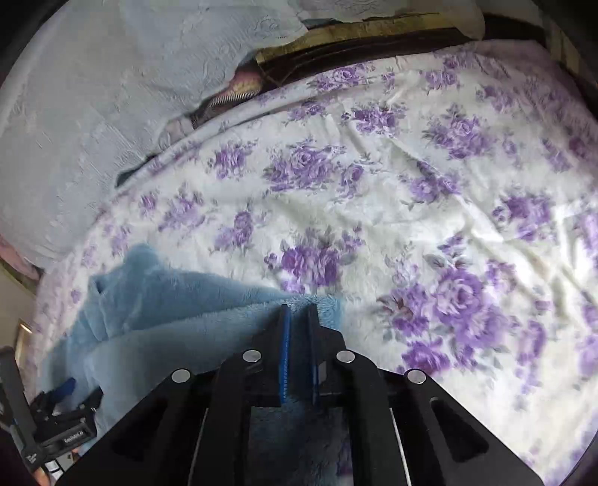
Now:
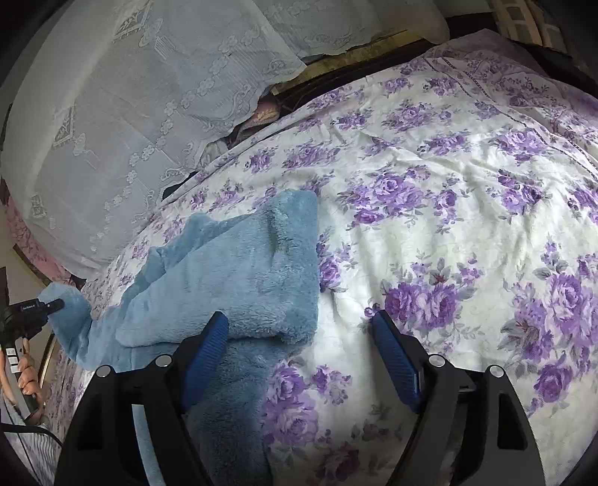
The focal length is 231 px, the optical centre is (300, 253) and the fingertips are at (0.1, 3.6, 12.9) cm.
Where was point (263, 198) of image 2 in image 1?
[230, 231]
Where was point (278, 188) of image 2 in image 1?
[255, 217]
